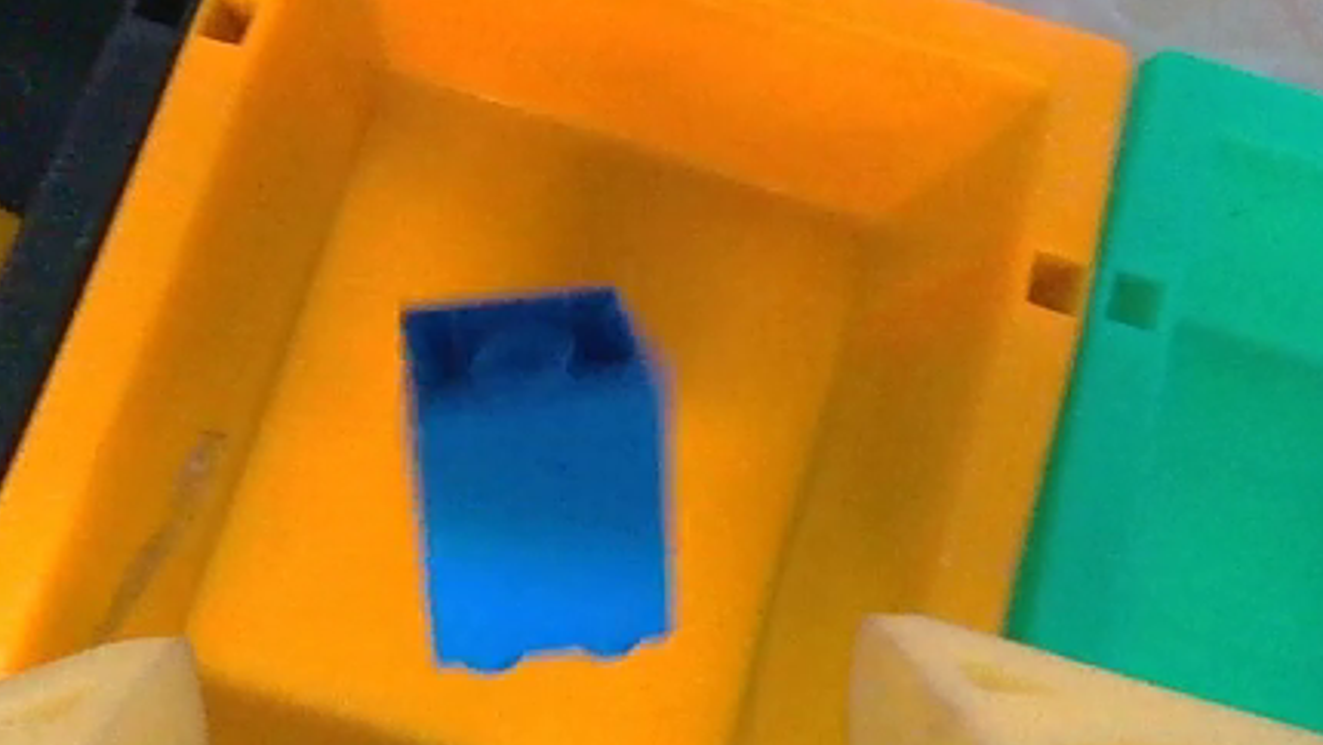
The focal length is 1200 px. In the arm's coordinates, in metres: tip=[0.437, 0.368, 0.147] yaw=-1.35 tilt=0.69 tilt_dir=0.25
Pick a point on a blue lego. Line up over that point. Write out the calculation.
Blue lego: at (536, 389)
Where the gripper would land: (533, 624)
Offset right in the picture ≈ 0.001 m
Offset up in the picture ≈ 0.029 m
Picture right, in the arm's axes = (cos(yaw), sin(yaw)) = (cos(-1.35), sin(-1.35)) = (0.219, -0.976)
Picture up, in the arm's axes = (-sin(yaw), cos(yaw)) = (0.976, 0.219)
Move = offset right × picture right + offset up × picture up = 0.001 × (0.219, -0.976) + 0.029 × (0.976, 0.219) = (0.029, 0.005) m
Target = tip + move = (0.437, 0.368) + (0.029, 0.005) = (0.466, 0.373) m
Distance to move = √(0.029² + 0.005²) = 0.029 m
Lined up before the move (within 0.02 m)? 0.029 ≥ 0.02, so no
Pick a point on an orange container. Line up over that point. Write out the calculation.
Orange container: at (475, 72)
Where the gripper would land: (533, 624)
Offset right in the picture ≈ -0.008 m
Offset up in the picture ≈ 0.093 m
Picture right, in the arm's axes = (cos(yaw), sin(yaw)) = (cos(-1.35), sin(-1.35)) = (0.219, -0.976)
Picture up, in the arm's axes = (-sin(yaw), cos(yaw)) = (0.976, 0.219)
Move = offset right × picture right + offset up × picture up = -0.008 × (0.219, -0.976) + 0.093 × (0.976, 0.219) = (0.089, 0.028) m
Target = tip + move = (0.437, 0.368) + (0.089, 0.028) = (0.526, 0.396) m
Distance to move = √(0.089² + 0.028²) = 0.093 m
Lined up before the move (within 0.02 m)? 0.093 ≥ 0.02, so no
